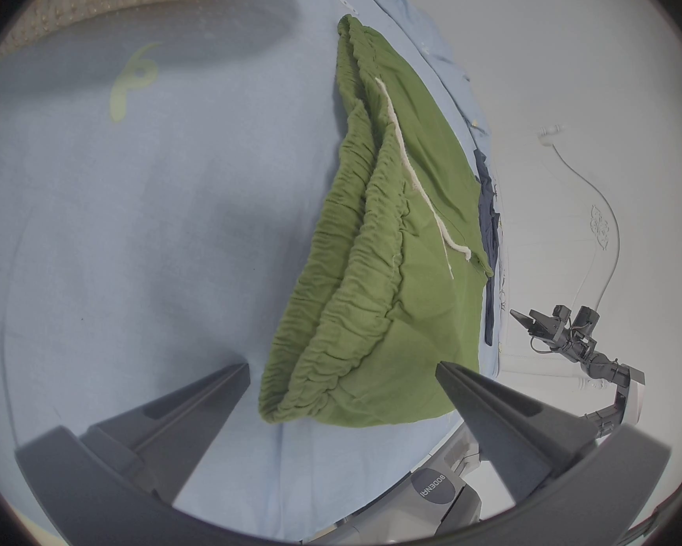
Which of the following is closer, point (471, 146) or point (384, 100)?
point (384, 100)

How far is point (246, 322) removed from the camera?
0.087 metres

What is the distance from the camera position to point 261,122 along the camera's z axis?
0.297 ft

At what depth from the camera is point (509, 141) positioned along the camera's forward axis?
90.5 cm

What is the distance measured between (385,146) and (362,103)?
0.047 m

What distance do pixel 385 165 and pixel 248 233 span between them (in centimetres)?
7.5

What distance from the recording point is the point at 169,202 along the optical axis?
0.064m

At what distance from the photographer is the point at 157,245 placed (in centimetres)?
6.2

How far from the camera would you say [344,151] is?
0.102 meters

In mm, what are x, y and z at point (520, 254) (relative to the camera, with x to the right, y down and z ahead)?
(883, -87, 793)

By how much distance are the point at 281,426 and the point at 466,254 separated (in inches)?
11.15

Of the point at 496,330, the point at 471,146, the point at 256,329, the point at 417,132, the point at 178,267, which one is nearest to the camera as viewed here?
the point at 178,267

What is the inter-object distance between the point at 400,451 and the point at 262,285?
0.235m

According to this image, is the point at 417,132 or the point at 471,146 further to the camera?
the point at 471,146

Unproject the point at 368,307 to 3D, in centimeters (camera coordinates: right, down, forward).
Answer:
(1.1, 1.4, 8.3)

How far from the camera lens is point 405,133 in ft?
0.479

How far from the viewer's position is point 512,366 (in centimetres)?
69.1

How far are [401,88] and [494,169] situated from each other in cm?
128.4

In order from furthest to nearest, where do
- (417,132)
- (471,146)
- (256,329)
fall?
(471,146), (417,132), (256,329)

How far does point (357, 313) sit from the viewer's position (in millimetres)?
81

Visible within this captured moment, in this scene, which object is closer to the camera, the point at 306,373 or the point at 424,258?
the point at 306,373

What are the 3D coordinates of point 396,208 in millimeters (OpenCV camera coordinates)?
(28, -32, 97)

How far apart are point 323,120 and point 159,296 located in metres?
0.141
